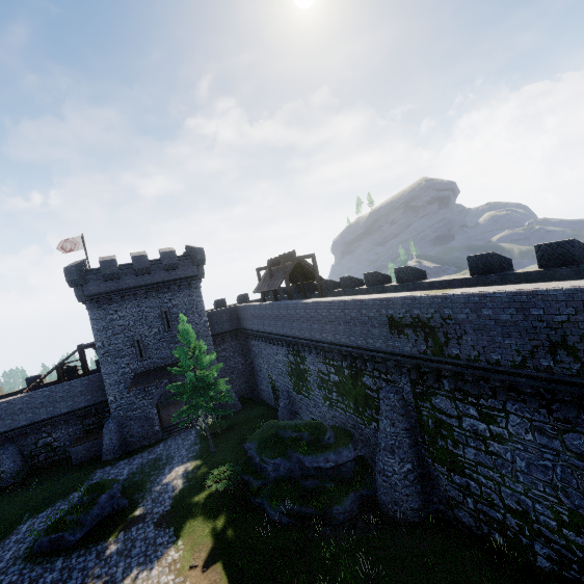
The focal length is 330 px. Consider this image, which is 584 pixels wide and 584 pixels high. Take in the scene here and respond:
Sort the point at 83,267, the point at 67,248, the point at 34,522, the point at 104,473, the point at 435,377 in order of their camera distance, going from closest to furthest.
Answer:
the point at 435,377, the point at 34,522, the point at 104,473, the point at 83,267, the point at 67,248

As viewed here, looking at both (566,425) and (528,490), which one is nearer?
(566,425)

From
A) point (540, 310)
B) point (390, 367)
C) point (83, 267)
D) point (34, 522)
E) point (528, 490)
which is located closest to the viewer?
point (540, 310)

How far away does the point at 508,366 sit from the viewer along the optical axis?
10429 millimetres

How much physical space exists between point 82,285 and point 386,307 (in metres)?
26.4

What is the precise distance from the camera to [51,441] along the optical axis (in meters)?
31.0

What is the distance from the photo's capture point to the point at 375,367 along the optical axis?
688 inches

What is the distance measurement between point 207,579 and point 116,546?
20.7ft

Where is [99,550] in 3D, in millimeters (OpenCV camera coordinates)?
(-10009, 13432, 17790)

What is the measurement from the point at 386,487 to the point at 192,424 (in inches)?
874

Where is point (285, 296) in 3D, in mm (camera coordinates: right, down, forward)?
(-676, 496, 34632)

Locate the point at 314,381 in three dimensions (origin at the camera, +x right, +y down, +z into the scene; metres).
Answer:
(1.66, 6.59, 24.50)

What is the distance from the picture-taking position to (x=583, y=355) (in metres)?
8.55

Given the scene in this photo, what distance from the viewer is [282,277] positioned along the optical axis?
86.9 ft

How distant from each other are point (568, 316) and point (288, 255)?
20962 mm

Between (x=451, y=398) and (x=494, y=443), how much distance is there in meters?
2.00

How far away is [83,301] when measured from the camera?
99.3 ft

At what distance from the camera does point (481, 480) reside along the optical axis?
12.9 metres

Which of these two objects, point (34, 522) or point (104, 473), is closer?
point (34, 522)

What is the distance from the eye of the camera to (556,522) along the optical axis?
35.0 feet

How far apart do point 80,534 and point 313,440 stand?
44.4ft

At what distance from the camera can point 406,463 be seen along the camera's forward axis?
15.5 m

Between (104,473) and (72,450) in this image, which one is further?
(72,450)
